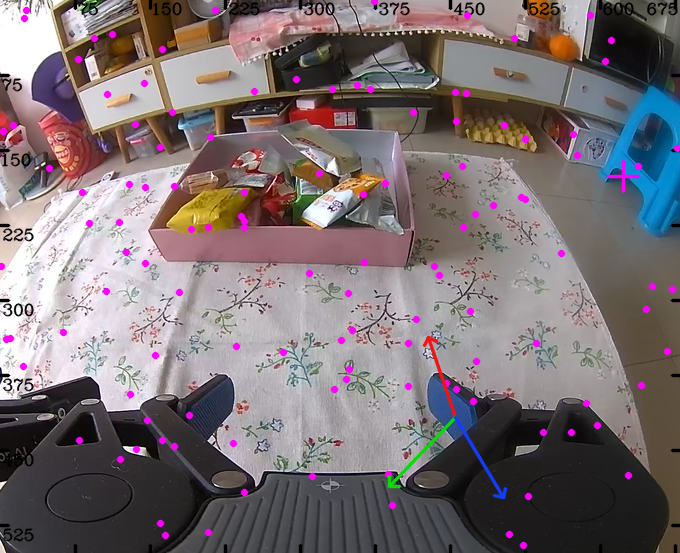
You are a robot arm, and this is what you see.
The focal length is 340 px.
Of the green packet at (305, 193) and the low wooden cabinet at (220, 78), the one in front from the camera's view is the green packet.
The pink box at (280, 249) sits 30.9cm from the camera.
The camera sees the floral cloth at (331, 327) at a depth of 27.5cm.
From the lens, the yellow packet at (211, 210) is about 27.7cm away.
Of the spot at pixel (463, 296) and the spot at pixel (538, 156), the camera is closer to the spot at pixel (463, 296).
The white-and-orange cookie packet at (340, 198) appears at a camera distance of 28.3cm.
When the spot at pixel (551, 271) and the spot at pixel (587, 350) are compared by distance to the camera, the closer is the spot at pixel (587, 350).
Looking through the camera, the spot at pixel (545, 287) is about 29.0cm away.
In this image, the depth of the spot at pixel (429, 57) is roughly 96.0cm.
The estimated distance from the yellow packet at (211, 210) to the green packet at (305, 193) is 8.9cm.
